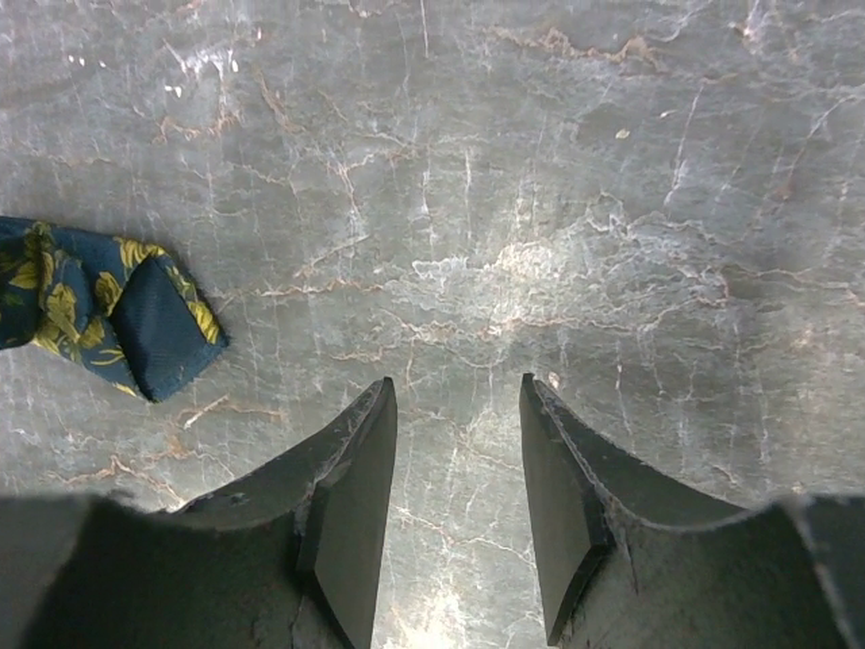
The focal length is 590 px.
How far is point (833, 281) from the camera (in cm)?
14.7
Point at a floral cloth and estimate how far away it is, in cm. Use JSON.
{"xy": [102, 300], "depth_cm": 25.6}
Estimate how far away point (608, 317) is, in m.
0.172
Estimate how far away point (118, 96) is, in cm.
24.6
